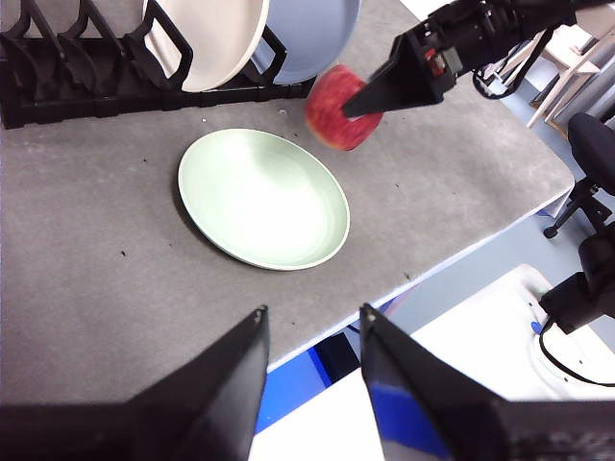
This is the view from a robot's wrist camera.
[request] Tell me the distance between the camera and the plate rack at (87,58). (Unit: centimetres)
[reply] 48.2 centimeters
[request] Tell me the distance between the camera and the spot at (259,247). (Unit: centimetres)
[reply] 45.8 centimeters
[request] Tell me the distance between the camera and the spot at (253,69). (Unit: centimetres)
[reply] 60.9 centimeters
[request] Tell me the distance between the camera and the spot at (117,354). (Unit: centimetres)
[reply] 34.4 centimeters
[request] Tell me the distance between the camera and the spot at (12,361). (Unit: centimetres)
[reply] 31.2 centimeters
[request] Tell me the distance between the camera and the spot at (159,76). (Unit: centimetres)
[reply] 52.0 centimeters
